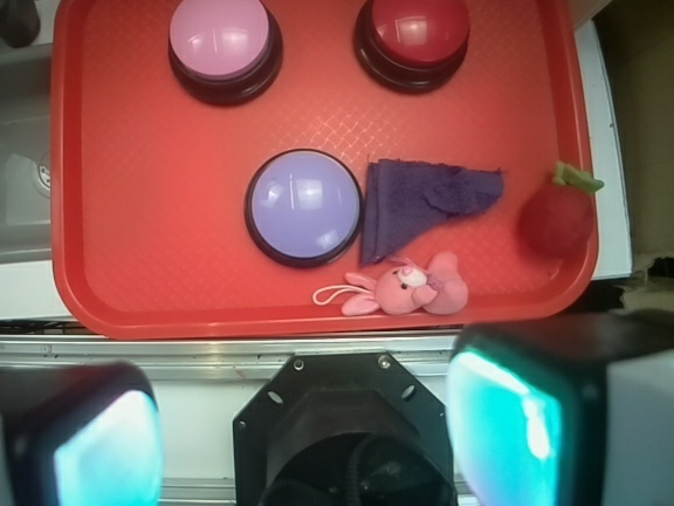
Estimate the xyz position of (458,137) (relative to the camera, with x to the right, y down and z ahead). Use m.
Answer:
(0.095, -0.090, 0.305)

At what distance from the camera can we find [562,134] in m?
0.310

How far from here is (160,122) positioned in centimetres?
28.3

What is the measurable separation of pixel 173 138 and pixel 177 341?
0.501ft

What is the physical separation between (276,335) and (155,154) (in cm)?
16.5

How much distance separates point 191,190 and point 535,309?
274 mm

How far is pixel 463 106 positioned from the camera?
30.6 cm

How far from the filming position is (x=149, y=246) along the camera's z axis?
0.916 feet

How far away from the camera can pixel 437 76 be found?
0.963 feet

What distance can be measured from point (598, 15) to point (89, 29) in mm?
438

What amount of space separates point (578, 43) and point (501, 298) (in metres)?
0.229

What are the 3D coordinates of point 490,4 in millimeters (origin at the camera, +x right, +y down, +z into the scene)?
(129, -207, 313)

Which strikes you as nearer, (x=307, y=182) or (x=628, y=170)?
(x=307, y=182)

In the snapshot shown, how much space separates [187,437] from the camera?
0.897 ft

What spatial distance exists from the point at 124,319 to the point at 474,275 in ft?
0.867

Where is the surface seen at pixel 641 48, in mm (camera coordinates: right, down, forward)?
(251, -166, 298)

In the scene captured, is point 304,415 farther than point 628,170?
No

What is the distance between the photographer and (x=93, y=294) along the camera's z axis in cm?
27.2

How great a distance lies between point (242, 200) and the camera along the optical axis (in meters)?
0.287

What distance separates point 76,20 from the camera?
0.271 metres
